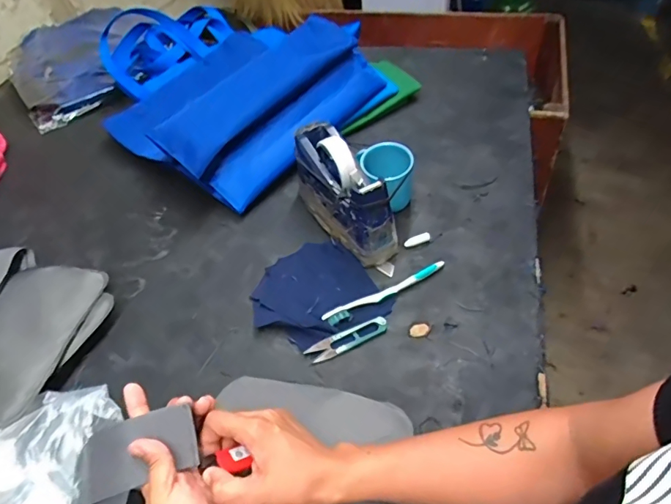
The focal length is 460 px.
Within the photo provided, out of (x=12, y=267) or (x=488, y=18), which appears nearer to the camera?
(x=12, y=267)

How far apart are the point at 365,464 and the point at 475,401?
178 millimetres

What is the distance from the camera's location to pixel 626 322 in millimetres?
1451

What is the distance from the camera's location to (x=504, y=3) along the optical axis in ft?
8.151

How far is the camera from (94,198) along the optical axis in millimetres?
773

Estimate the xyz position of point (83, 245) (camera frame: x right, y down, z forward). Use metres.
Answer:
(-0.386, -0.011, 0.709)

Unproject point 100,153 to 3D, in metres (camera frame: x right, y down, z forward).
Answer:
(-0.431, -0.181, 0.850)

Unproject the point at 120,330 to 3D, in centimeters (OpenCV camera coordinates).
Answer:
(-27.7, 10.1, 59.7)

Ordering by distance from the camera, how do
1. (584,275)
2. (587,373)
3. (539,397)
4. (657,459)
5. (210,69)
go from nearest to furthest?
(657,459)
(539,397)
(210,69)
(587,373)
(584,275)

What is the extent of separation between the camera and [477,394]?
1.644 feet

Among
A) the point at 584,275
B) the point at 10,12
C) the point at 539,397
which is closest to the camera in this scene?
the point at 539,397

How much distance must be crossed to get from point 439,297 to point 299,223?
24.5cm

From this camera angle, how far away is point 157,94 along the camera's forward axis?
923 millimetres

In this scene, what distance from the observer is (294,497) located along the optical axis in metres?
0.360

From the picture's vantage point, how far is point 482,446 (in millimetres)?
363

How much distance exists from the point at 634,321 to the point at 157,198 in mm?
1438

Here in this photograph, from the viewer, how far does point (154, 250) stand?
27.46 inches

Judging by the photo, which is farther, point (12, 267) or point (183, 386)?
point (12, 267)

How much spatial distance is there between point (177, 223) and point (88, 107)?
0.438m

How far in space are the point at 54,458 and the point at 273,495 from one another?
26.8 centimetres

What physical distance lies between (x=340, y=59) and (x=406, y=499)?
0.720m

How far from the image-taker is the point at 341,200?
1.949ft

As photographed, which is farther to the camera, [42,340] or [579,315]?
[579,315]
